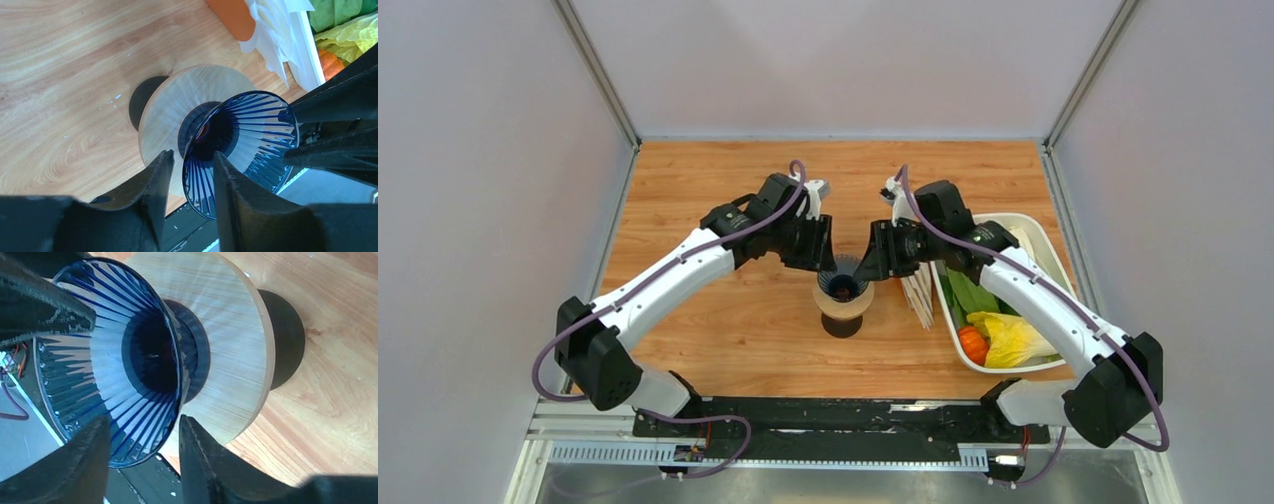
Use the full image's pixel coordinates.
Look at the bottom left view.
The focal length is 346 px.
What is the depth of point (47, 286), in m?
0.14
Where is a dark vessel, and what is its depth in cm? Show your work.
Pixel: (287, 334)
Edge pixels: (279, 295), (290, 378)
Size in pixels = √((290 − 279)² + (378 − 295)²) = 84 px
Actual size ≈ 6.9 cm
Distance = focal length × actual size ÷ size in pixels = 346 × 6.9 ÷ 84 = 28.4 cm
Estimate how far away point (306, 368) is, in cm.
28.4
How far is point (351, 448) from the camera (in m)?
0.27
